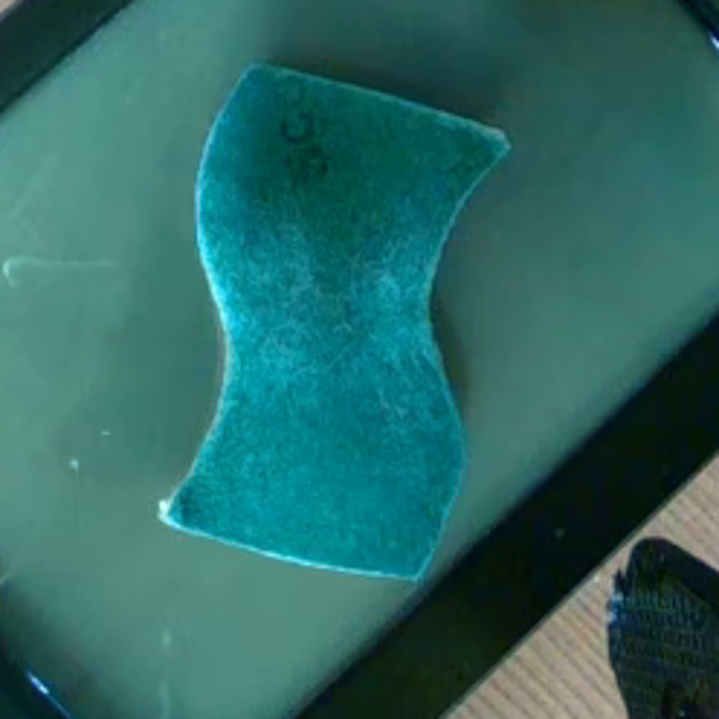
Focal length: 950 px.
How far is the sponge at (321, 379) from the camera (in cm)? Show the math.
Physical size ≈ 11.4 cm
Edges: (296, 564), (363, 88)
Apparent size = √((363 - 296)² + (564 - 88)²) = 481 px
Depth = focal length · physical size / apparent size = 950 · 11.4 / 481 = 22.5 cm
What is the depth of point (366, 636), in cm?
25.4
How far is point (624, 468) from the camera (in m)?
0.241
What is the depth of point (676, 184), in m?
0.260
